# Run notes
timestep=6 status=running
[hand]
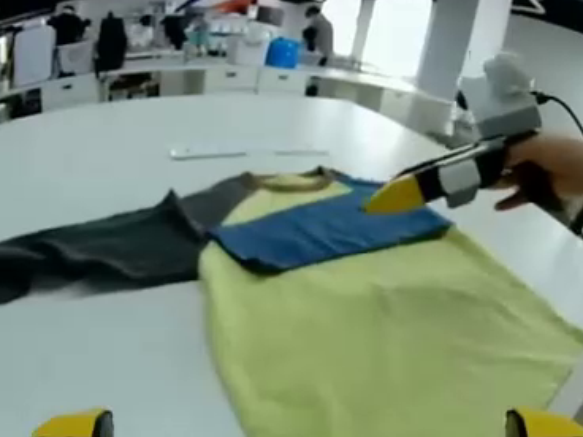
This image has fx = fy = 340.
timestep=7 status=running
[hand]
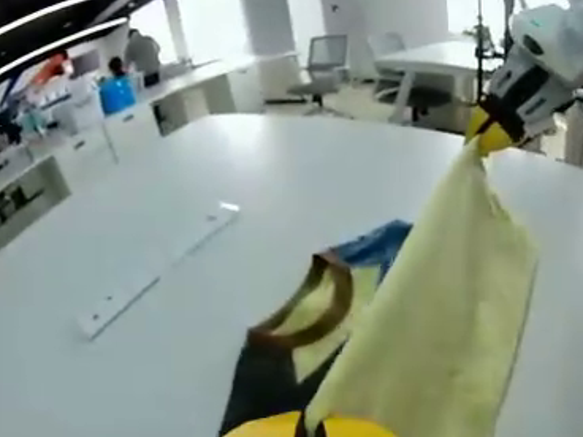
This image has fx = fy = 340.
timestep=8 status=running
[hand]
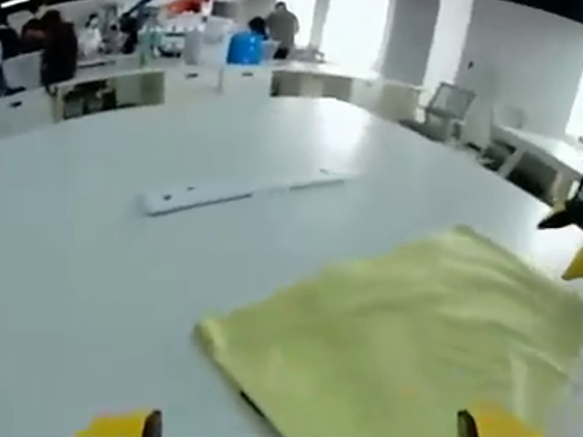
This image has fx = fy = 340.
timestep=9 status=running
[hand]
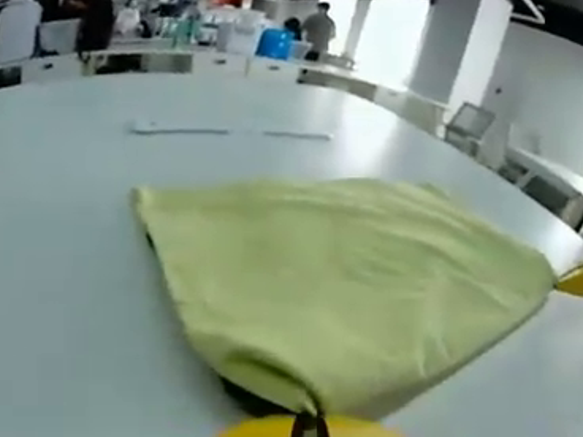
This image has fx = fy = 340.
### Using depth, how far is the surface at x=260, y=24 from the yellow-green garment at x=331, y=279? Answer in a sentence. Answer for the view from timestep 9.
Measured point to point, the surface at x=260, y=24 and the yellow-green garment at x=331, y=279 are 257.4cm apart.

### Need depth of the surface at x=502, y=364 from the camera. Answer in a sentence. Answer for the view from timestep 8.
The camera sees the surface at x=502, y=364 at a depth of 20.8cm.

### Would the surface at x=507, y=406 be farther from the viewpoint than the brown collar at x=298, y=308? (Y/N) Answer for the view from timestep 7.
N

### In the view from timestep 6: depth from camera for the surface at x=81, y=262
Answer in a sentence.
The surface at x=81, y=262 has a depth from the camera of 25.7cm.

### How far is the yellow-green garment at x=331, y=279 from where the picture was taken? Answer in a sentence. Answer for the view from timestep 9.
The yellow-green garment at x=331, y=279 is at a depth of 19.8cm.

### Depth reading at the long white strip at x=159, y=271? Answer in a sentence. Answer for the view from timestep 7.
The long white strip at x=159, y=271 lies at roughly 42.3cm from the camera.

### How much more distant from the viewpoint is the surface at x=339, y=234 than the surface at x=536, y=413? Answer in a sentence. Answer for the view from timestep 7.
With the surface at x=536, y=413 set to zero depth, the surface at x=339, y=234 sits at 24.2cm.

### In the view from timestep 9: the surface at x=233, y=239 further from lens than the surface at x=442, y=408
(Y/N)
Y

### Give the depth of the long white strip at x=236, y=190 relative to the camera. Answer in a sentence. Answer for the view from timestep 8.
From where the picture was taken, the long white strip at x=236, y=190 is about 40.5cm away.

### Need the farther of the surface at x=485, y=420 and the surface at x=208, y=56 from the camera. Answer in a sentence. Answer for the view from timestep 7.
Looking at the surface at x=485, y=420 and the surface at x=208, y=56, the one further back is the surface at x=208, y=56.

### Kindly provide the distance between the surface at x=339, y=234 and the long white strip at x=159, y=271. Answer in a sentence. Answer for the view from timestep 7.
Going straight from the surface at x=339, y=234 to the long white strip at x=159, y=271 covers 24.3cm.

